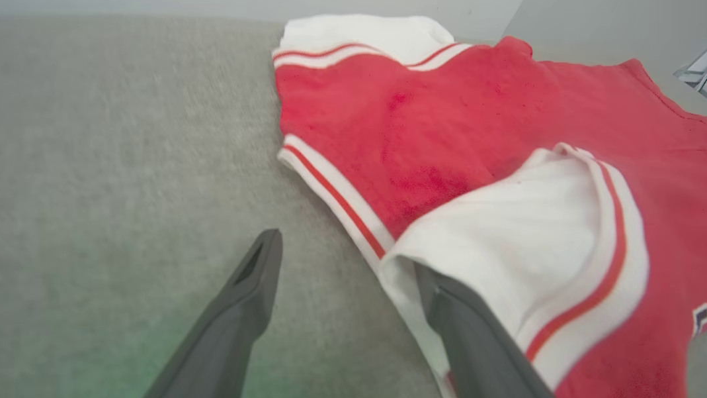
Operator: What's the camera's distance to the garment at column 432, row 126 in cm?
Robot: 16.7 cm
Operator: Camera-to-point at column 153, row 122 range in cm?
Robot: 14.4 cm
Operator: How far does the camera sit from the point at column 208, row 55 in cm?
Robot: 18.7 cm
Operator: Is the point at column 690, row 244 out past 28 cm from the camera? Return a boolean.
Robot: false
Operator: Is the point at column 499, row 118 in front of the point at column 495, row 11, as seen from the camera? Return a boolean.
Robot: true
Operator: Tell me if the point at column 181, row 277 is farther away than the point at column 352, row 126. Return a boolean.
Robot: false
